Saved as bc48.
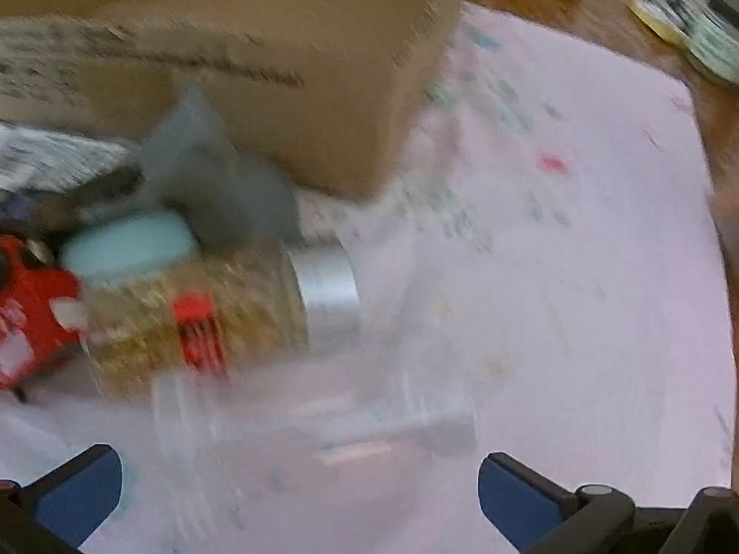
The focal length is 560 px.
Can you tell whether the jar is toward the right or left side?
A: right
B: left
B
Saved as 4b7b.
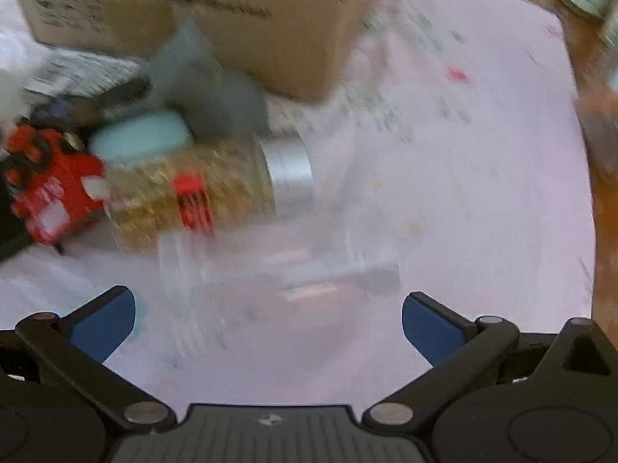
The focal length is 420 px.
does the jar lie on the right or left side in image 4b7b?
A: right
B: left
B
